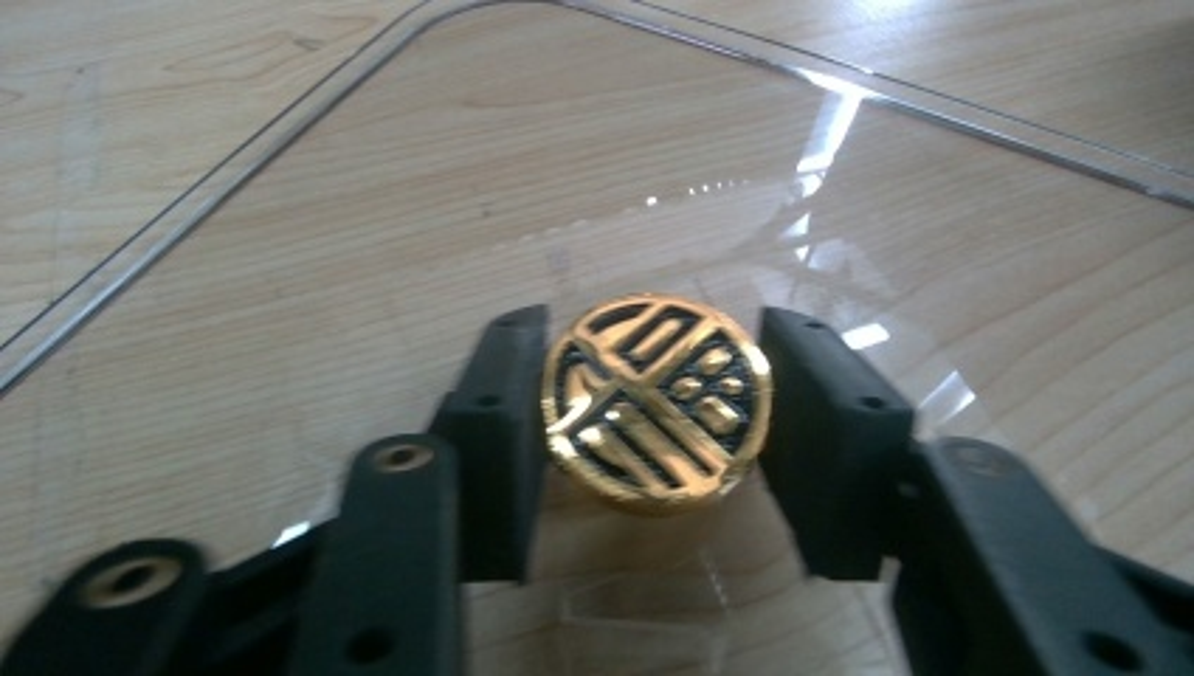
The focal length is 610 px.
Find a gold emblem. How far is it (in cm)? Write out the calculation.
Position in the image: (657, 373)
Opposite edges: (642, 512), (669, 297)
Span in the image = √((669 − 642)² + (512 − 297)²) = 217 px
True span ≈ 3.2 cm
Distance = focal length × true span ÷ span in the image = 610 × 3.2 ÷ 217 = 9.0 cm
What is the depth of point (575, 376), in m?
0.088
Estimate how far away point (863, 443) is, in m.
0.073
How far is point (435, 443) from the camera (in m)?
0.073
